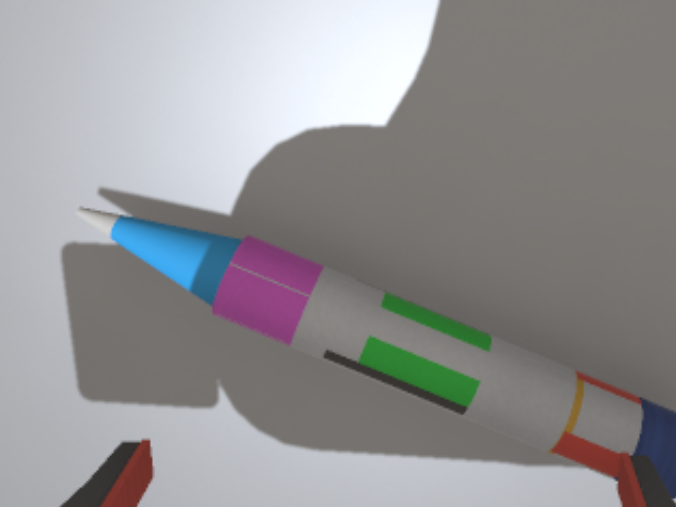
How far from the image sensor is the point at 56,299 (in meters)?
0.147

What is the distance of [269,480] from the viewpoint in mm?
153

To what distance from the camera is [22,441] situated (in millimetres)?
161

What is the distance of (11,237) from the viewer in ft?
0.473

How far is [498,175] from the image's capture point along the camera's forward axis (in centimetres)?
12.2

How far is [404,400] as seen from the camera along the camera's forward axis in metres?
0.141

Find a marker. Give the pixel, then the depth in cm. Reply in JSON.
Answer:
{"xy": [415, 349], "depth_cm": 12.2}

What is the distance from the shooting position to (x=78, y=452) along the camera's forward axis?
0.159 m

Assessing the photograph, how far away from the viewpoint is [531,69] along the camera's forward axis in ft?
0.376
